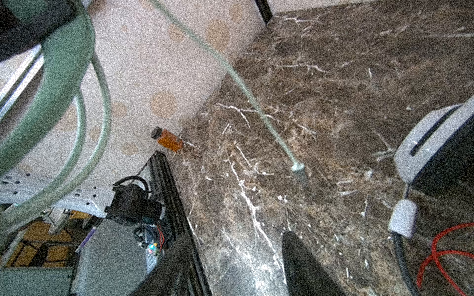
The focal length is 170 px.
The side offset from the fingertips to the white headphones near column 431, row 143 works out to 19.8 cm to the right.
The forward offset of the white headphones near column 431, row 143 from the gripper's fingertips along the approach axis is 8.7 cm.
